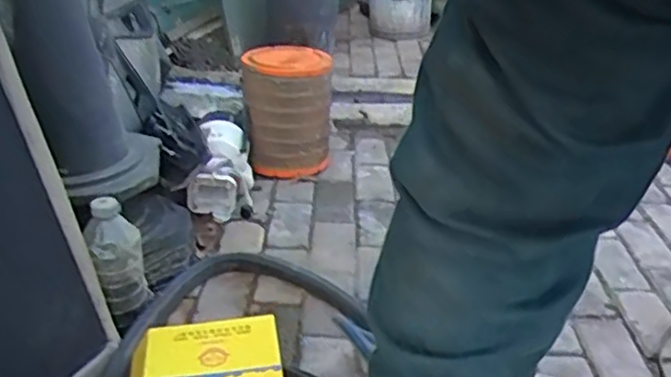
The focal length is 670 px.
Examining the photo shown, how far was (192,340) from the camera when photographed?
0.948 meters

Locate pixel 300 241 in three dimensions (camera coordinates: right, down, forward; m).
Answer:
(-0.075, 0.113, 1.426)

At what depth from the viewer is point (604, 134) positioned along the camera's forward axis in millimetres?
309

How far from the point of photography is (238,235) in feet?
4.780

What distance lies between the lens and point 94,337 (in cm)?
103.1

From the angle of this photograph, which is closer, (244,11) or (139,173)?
(139,173)

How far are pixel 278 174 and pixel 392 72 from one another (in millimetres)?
933

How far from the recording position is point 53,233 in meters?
1.027

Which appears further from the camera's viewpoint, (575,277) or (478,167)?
(575,277)

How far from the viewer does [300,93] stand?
158.2 centimetres

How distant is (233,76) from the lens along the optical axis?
2276mm

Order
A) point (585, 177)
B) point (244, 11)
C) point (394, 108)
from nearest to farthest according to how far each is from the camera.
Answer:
point (585, 177)
point (394, 108)
point (244, 11)

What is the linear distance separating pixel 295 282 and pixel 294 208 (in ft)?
0.914

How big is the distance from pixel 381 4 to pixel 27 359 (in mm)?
2090

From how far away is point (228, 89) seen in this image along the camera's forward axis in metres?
2.118

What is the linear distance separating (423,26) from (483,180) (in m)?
2.586

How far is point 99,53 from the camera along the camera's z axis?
4.409 ft

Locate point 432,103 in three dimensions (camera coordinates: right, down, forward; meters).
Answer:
(0.053, -0.047, 0.367)

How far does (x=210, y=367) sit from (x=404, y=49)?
1.995 metres

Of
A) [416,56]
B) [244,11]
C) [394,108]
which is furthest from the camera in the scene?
[416,56]

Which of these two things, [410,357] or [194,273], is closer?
[410,357]

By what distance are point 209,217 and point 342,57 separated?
50.66 inches

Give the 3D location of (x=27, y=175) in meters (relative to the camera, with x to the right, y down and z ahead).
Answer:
(-0.470, -0.020, 1.020)
